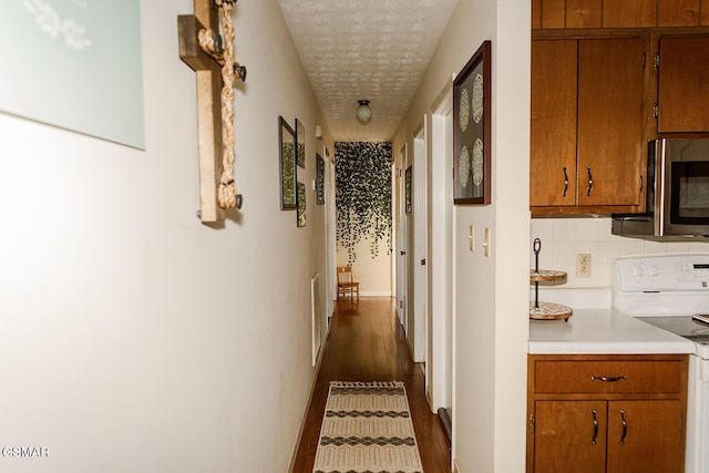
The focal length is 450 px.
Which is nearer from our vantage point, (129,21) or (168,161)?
(129,21)

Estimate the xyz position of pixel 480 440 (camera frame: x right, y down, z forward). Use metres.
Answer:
(0.55, 0.89, 1.98)

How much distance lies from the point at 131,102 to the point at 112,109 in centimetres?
7

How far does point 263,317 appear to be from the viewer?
187cm

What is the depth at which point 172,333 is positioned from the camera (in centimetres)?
101

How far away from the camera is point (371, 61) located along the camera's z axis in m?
3.17

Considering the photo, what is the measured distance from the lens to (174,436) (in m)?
1.01

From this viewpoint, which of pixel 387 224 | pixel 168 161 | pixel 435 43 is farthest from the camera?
pixel 387 224

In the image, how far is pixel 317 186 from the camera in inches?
162

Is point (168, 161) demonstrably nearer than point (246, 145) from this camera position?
Yes

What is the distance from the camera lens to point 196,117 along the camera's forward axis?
3.80ft

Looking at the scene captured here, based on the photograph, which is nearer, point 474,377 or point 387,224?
point 474,377

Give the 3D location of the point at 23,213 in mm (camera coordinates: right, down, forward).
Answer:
(-425, -30, 580)

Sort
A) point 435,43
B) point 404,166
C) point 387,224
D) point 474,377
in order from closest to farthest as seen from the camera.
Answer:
1. point 474,377
2. point 435,43
3. point 404,166
4. point 387,224

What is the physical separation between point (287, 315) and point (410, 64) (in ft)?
6.57

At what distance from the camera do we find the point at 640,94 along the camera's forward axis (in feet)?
6.01

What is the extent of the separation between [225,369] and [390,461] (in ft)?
5.15

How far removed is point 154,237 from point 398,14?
1986 millimetres

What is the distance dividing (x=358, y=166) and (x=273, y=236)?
503 cm

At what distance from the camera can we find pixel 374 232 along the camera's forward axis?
712cm

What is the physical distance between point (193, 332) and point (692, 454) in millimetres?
1946

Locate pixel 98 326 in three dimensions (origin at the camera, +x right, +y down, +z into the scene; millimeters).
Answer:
(-411, 144, 723)

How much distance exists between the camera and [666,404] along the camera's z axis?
70.1 inches
